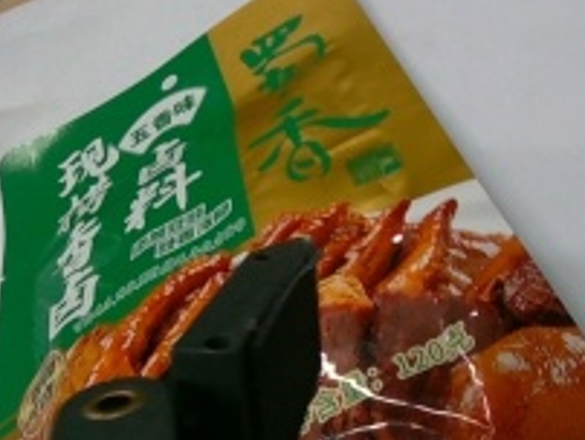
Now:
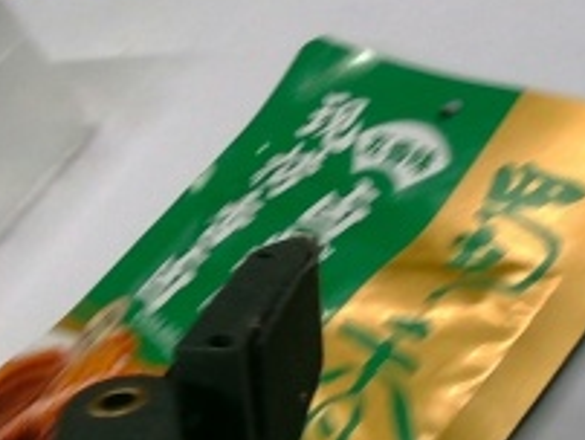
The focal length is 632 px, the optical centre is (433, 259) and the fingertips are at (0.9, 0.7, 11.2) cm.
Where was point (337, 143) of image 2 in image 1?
[106, 165]
